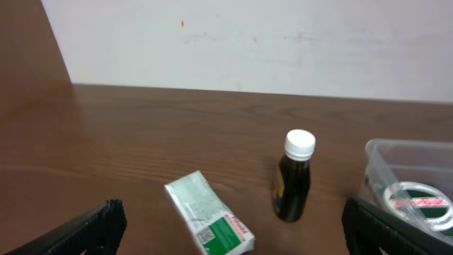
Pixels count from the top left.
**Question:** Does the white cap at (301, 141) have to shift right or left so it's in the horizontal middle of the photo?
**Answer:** left

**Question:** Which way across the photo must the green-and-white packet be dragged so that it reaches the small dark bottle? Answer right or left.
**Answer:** right

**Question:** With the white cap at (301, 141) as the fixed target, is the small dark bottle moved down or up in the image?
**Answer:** up

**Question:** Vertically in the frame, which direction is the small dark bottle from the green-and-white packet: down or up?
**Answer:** up

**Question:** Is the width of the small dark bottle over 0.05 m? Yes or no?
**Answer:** no

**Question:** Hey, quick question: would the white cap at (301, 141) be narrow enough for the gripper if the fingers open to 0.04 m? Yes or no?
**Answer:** yes

